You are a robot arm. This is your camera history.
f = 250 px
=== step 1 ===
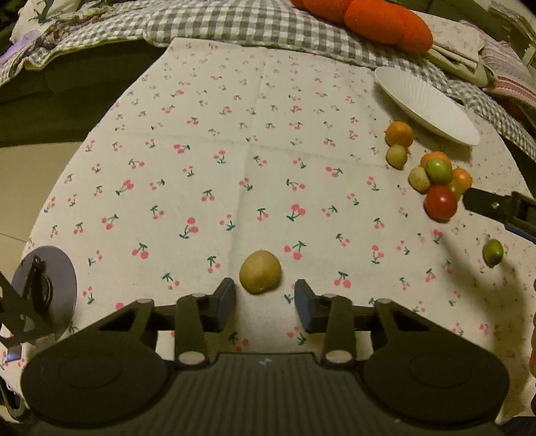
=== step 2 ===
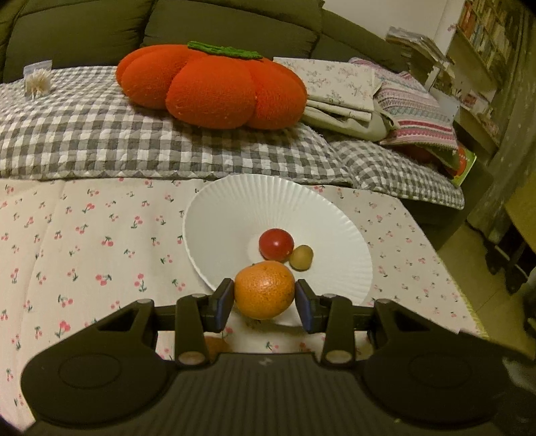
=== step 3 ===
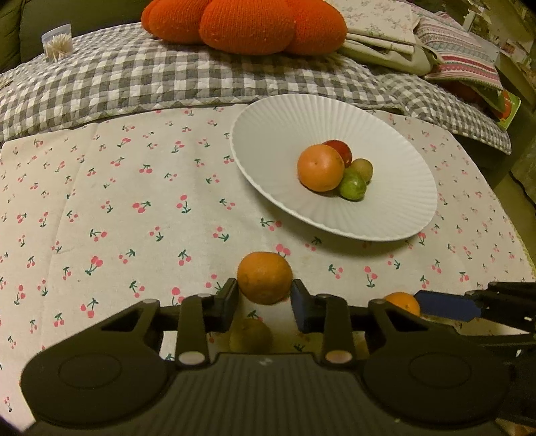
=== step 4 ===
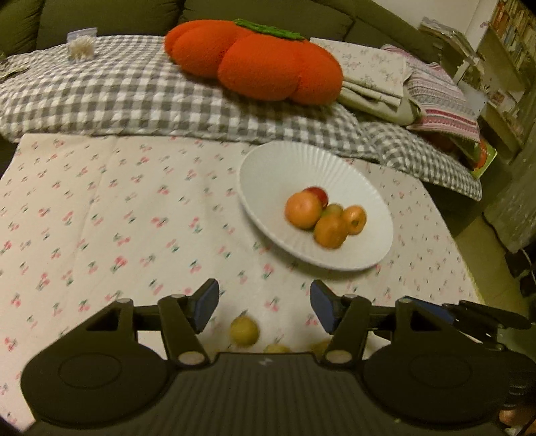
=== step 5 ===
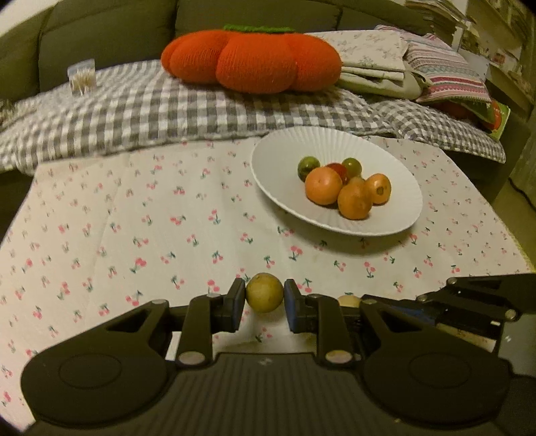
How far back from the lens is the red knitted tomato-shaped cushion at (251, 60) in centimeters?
That's 32.4 cm.
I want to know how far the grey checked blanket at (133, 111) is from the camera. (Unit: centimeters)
It's about 33.3 cm away.
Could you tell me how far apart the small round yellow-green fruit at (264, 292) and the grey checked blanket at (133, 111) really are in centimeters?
It comes to 35.8 cm.
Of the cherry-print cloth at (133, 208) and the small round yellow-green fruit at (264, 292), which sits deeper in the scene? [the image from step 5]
The cherry-print cloth is more distant.
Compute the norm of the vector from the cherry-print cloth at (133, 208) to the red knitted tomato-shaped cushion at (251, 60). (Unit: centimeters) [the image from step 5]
Roughly 27.0 cm.
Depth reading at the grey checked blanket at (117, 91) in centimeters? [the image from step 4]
Somewhere near 30.0 cm.
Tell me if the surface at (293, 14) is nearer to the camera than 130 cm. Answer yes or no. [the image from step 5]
yes
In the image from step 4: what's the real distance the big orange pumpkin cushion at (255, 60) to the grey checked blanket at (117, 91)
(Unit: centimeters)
~21.8 cm
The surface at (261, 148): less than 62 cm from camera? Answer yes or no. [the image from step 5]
yes
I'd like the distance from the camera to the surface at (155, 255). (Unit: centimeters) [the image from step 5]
It's roughly 22.0 cm from the lens.
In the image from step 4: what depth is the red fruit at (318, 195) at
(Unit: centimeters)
Somewhere near 30.6 cm.
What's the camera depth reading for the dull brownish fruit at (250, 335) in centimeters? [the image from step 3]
The camera is 13.2 cm from the dull brownish fruit at (250, 335).
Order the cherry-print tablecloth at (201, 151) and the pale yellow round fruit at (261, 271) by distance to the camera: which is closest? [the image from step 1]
Should be the pale yellow round fruit.
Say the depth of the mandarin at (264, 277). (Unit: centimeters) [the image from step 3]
Somewhere near 14.2 cm.
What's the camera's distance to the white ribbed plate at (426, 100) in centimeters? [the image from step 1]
About 36.6 cm from the camera.
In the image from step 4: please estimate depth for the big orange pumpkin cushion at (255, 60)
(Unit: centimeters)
31.8 cm or so.
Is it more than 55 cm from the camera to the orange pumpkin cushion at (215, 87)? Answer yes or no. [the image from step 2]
no
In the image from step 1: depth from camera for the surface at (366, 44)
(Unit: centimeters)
Approximately 40.4 cm.
